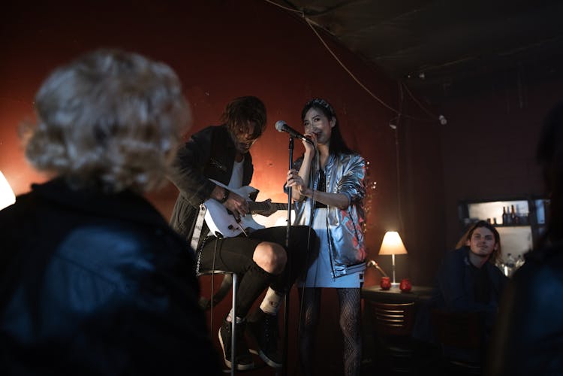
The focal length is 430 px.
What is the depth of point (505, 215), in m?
6.418
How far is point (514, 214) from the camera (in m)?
6.348
